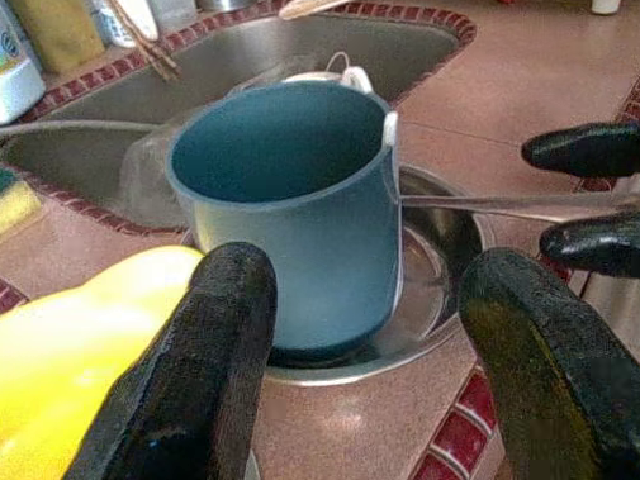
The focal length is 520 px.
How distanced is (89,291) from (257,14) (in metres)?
0.558

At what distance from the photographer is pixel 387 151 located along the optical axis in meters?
0.161

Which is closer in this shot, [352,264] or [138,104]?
[352,264]

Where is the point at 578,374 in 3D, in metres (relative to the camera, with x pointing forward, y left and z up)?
(0.065, -0.033, -0.017)

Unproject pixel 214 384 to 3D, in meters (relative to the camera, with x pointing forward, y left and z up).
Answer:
(0.065, 0.013, -0.018)

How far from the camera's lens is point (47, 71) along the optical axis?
55.0cm

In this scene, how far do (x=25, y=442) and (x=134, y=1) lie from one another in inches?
20.06

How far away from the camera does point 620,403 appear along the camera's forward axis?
6.0cm

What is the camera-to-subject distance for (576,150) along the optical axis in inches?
9.90

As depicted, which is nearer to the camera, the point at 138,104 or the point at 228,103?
the point at 228,103

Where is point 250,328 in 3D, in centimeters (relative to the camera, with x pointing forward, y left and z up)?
(8.4, 1.1, -1.4)

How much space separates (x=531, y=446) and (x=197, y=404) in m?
0.050

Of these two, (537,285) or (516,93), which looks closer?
(537,285)

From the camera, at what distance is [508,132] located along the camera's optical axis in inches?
13.02

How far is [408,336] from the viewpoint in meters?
0.217

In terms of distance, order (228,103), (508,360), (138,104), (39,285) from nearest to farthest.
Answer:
(508,360), (228,103), (39,285), (138,104)

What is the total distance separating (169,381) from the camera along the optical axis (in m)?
0.064

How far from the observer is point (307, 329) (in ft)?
0.622

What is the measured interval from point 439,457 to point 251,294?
0.126m

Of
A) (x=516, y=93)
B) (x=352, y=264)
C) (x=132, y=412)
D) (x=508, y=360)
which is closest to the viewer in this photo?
(x=132, y=412)

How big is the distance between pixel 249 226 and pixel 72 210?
0.227 metres

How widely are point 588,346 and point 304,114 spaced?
0.550 ft

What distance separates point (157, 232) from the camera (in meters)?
0.307
